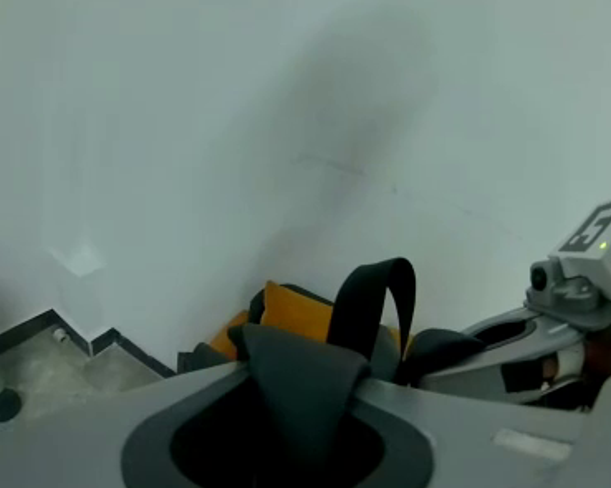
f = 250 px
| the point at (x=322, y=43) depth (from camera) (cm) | 44.7 |
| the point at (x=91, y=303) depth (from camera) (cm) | 76.3 |
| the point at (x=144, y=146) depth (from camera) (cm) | 59.3 |
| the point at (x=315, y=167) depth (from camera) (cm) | 52.4 |
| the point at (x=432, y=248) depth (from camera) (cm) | 51.6 |
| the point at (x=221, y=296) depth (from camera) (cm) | 67.2 |
